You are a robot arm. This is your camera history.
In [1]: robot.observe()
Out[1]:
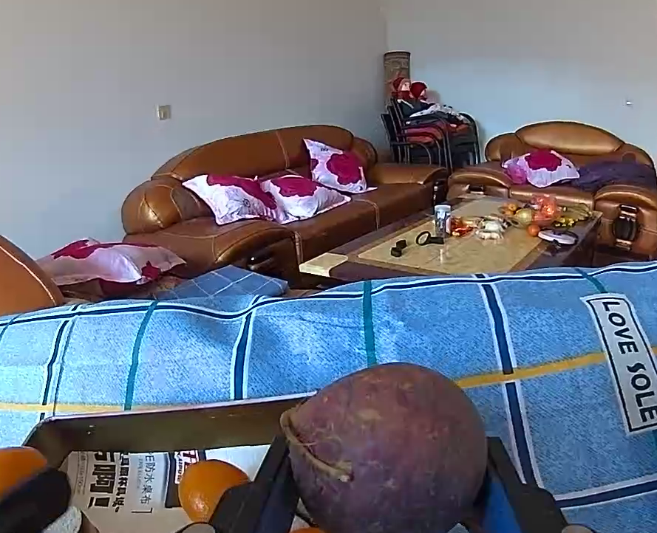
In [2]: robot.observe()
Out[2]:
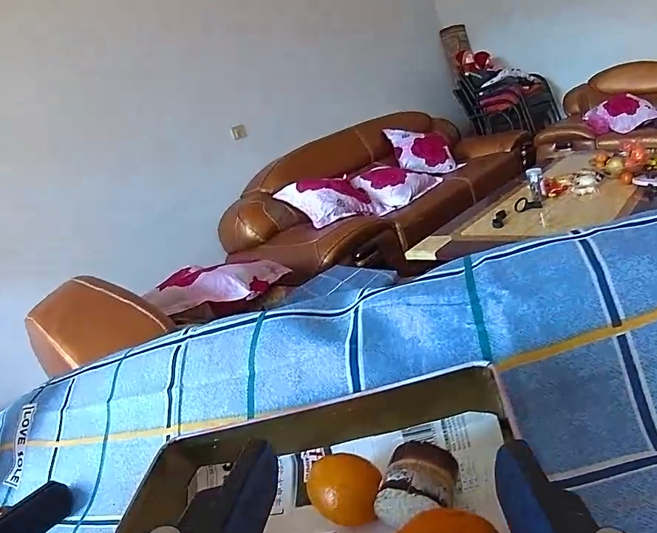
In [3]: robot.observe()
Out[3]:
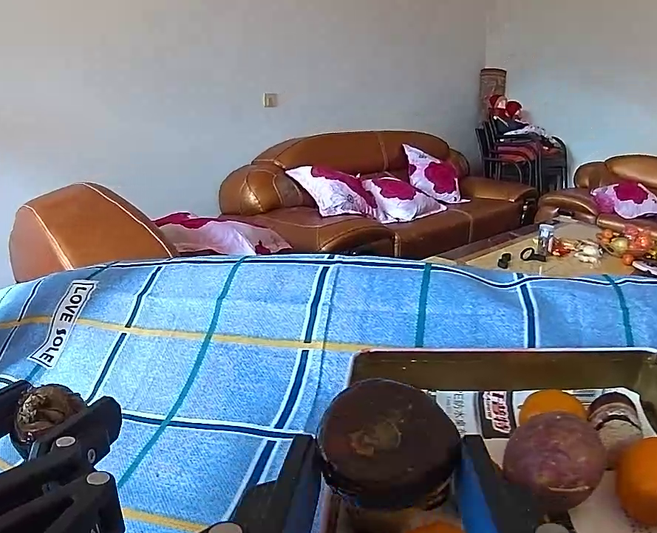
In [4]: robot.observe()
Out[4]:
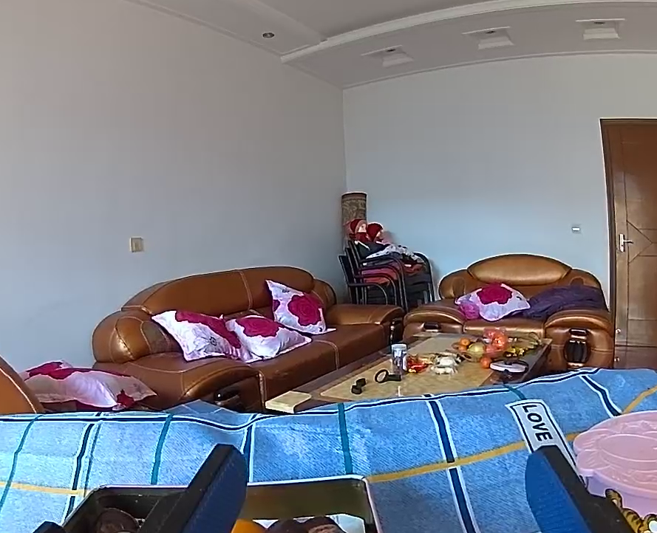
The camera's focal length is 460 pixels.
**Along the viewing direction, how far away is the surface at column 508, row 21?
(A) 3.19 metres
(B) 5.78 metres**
A

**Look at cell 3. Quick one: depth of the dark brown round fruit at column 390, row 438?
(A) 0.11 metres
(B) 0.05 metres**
A

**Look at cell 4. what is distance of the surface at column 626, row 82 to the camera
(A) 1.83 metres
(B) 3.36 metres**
B

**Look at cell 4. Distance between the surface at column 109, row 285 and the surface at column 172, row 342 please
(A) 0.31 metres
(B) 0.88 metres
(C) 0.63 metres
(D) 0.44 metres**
C

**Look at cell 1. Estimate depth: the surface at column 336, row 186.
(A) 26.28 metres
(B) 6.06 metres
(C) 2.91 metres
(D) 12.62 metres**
C

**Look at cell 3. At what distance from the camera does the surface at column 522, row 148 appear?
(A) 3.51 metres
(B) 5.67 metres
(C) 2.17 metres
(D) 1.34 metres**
A

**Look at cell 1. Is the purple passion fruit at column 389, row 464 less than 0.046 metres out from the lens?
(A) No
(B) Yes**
A

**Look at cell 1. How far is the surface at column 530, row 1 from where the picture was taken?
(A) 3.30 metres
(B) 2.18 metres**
A

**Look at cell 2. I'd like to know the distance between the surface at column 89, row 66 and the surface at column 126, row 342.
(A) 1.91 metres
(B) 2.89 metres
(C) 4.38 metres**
A

